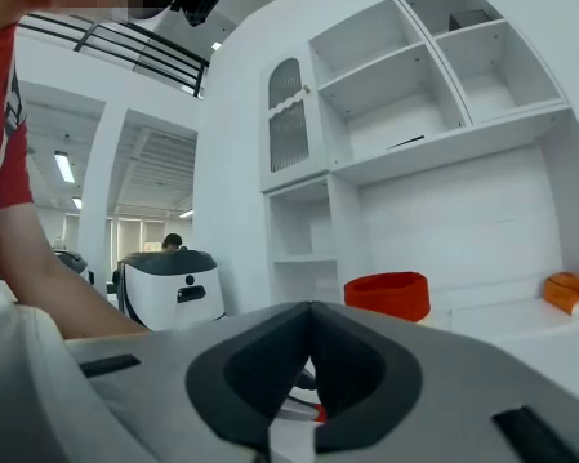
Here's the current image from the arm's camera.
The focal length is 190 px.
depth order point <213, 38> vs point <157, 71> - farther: point <213, 38>
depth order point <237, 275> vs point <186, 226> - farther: point <186, 226>
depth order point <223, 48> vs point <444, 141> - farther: point <223, 48>
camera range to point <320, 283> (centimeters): 81
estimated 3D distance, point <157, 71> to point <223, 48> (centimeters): 84
